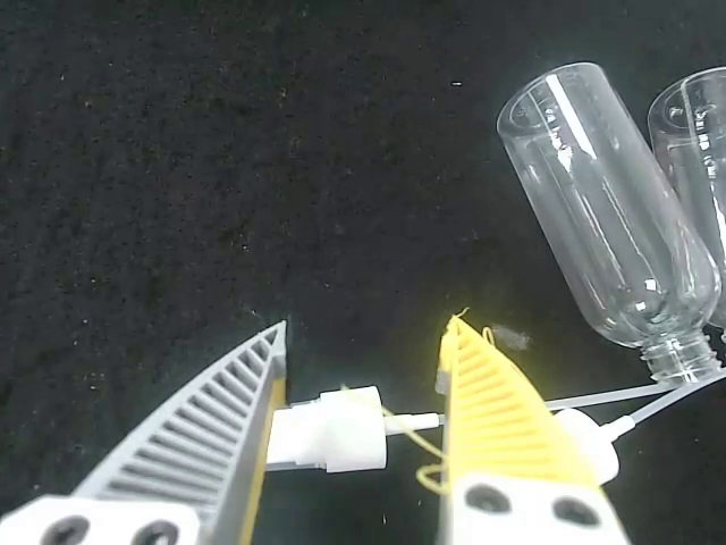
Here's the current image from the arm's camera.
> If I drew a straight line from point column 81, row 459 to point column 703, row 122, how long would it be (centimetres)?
I'd say 24.0 centimetres.
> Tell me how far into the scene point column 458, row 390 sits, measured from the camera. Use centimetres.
It's about 11.2 centimetres away.
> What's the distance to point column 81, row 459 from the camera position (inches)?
The camera is 5.8 inches from point column 81, row 459.
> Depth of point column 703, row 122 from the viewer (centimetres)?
Roughly 19.3 centimetres.
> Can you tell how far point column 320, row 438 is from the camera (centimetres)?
Around 14.4 centimetres.
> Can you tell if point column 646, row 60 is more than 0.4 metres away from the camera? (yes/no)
No.
